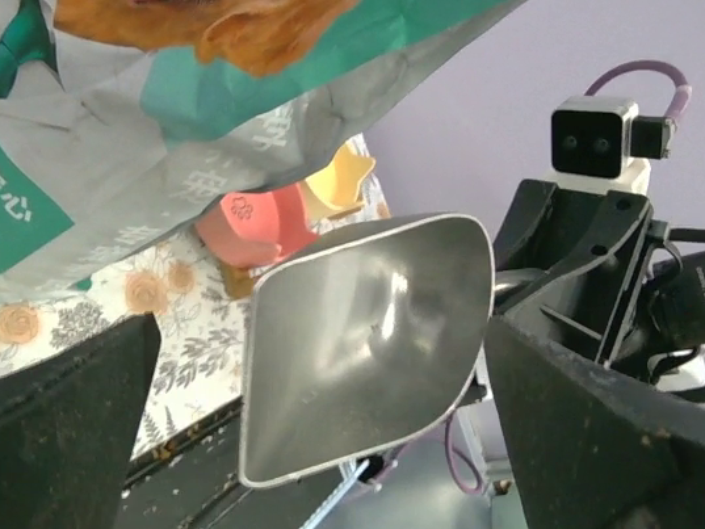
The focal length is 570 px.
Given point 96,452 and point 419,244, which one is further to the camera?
point 419,244

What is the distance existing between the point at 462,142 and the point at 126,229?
25.21 inches

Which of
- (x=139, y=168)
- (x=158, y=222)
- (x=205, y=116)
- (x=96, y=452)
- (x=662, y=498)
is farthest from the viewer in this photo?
(x=158, y=222)

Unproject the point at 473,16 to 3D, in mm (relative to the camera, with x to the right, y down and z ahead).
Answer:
(39, -81, 184)

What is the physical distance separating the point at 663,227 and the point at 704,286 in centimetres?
6.3

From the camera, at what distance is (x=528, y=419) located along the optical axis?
11.8 centimetres

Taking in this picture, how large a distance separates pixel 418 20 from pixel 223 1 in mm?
70

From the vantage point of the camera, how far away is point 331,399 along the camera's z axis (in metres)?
0.192

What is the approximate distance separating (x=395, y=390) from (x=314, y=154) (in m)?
0.117

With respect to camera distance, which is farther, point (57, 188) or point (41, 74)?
point (57, 188)

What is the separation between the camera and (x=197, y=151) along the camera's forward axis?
0.238m

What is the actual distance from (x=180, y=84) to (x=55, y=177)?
8.2 centimetres

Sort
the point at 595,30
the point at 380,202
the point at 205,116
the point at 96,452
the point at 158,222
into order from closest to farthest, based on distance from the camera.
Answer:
the point at 96,452 < the point at 205,116 < the point at 158,222 < the point at 595,30 < the point at 380,202

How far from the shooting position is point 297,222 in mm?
567

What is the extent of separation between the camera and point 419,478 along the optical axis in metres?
0.715

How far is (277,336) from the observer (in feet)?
0.572

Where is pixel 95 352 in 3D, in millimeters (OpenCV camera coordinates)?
(-51, 17, 110)

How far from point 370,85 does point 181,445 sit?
328 millimetres

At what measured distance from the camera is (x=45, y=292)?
0.342 metres

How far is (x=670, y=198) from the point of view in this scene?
74.1 centimetres

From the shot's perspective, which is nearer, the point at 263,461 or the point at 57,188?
the point at 263,461

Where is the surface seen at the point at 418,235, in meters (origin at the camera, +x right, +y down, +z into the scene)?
(0.025, -0.011, 0.216)

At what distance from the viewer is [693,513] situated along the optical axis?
66mm
